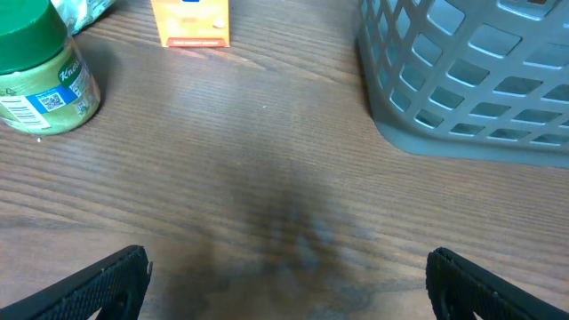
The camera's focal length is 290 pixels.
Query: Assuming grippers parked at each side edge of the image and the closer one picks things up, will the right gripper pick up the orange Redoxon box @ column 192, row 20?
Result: no
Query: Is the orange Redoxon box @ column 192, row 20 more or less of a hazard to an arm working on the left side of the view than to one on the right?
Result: more
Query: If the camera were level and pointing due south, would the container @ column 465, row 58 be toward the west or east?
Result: west
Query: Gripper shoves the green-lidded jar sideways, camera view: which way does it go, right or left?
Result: left
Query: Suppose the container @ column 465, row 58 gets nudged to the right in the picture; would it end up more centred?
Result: no
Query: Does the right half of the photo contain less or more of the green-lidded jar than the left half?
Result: less
